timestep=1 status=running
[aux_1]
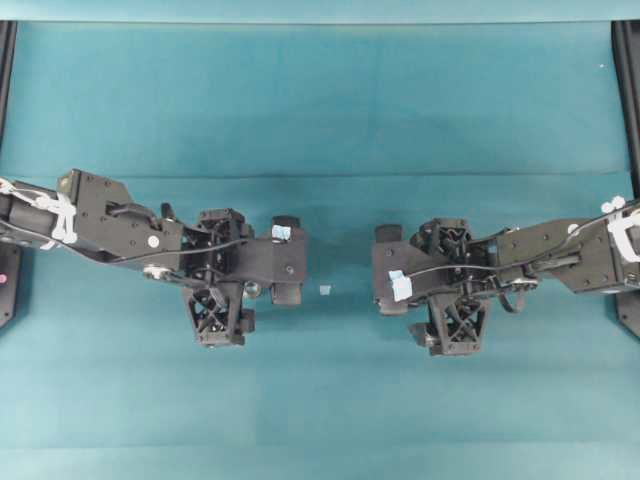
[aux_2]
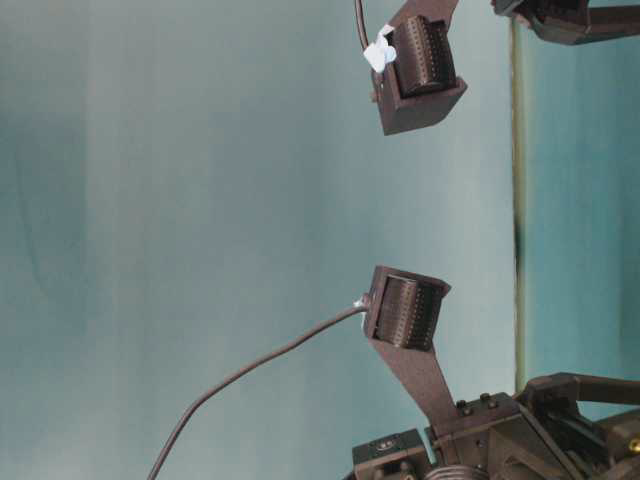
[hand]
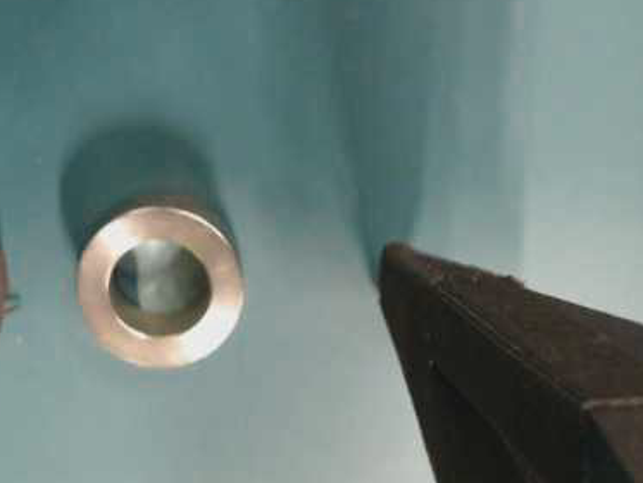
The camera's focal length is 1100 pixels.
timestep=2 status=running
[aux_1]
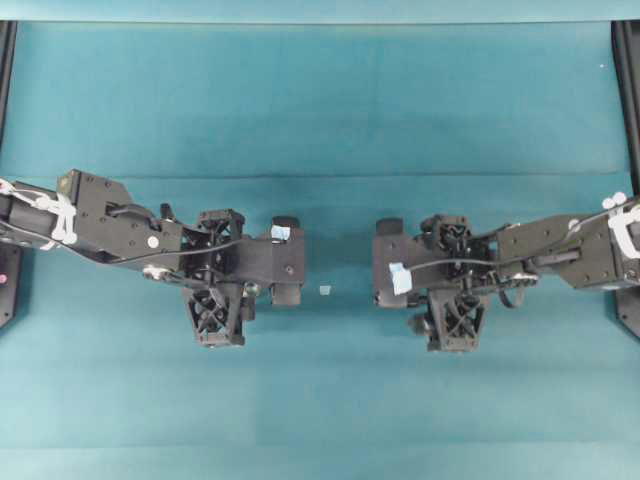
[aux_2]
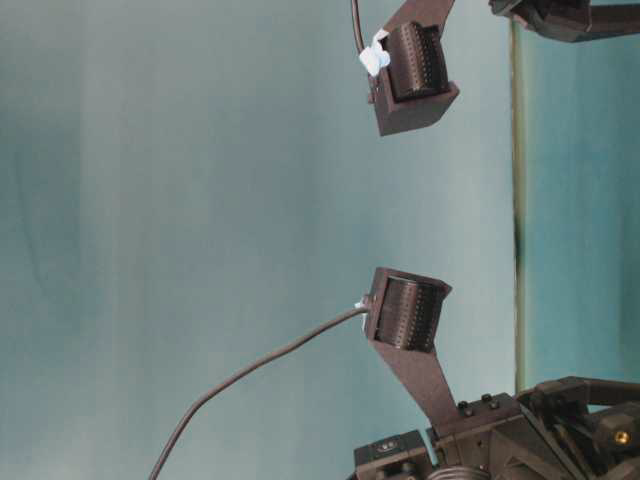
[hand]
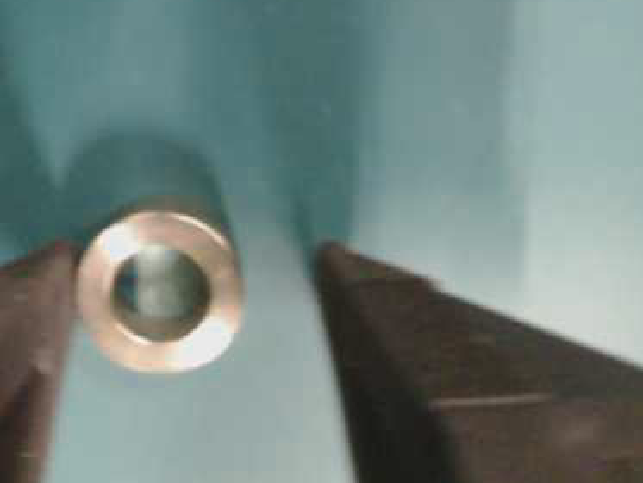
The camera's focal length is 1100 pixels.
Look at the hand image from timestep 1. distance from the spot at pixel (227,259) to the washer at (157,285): 1.4 cm
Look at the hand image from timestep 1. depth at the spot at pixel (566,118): 18.3 cm
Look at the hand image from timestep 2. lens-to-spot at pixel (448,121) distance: 17.5 cm
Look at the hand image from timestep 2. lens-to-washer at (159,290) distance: 17.3 cm
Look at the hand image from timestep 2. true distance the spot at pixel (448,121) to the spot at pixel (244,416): 6.1 cm
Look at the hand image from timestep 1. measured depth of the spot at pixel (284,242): 18.5 cm
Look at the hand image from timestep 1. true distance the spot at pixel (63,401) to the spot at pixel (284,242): 4.9 cm
